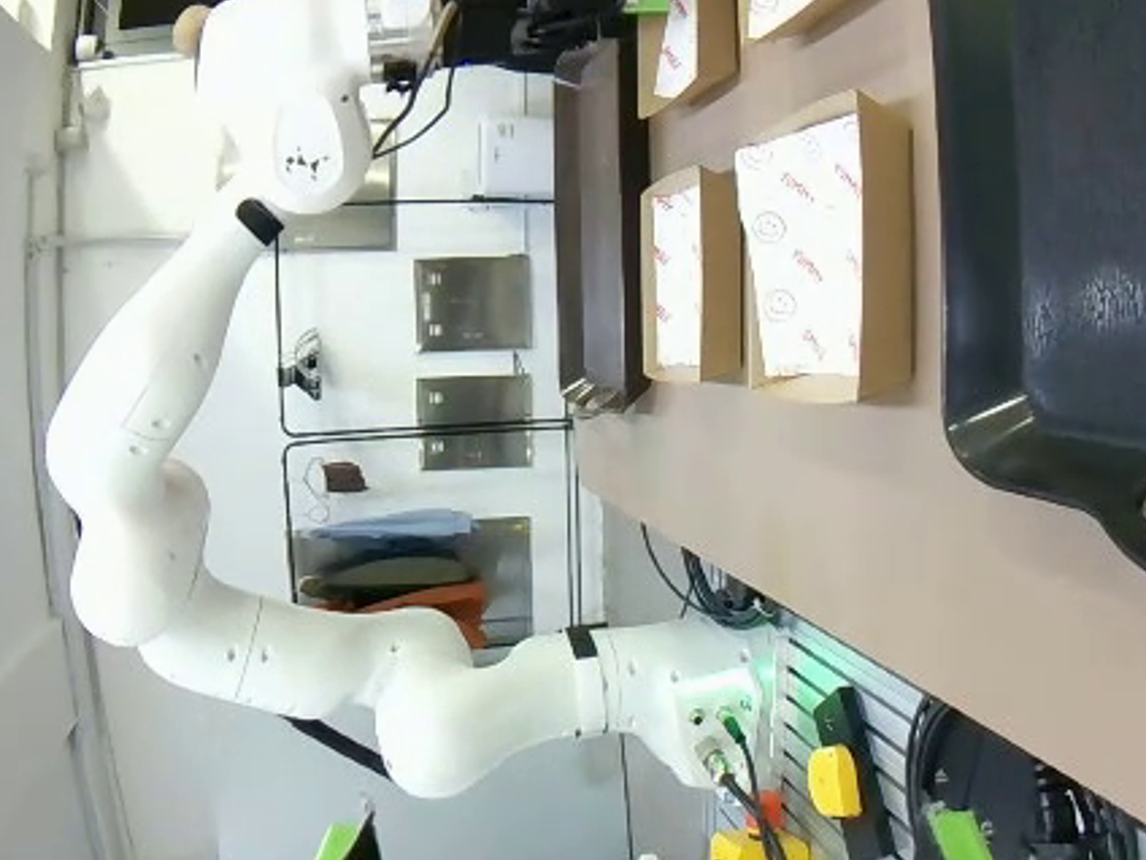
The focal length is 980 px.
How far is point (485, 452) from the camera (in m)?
4.24
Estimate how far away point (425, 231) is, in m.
4.06
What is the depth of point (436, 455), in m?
4.20
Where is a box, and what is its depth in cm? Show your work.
Pixel: (717, 350)
Edge pixels: (691, 169), (691, 379)
Apparent size = 379 - 169 = 210 px
Physical size ≈ 14.6 cm
Distance = focal length × physical size / apparent size = 980 × 14.6 / 210 = 68.1 cm
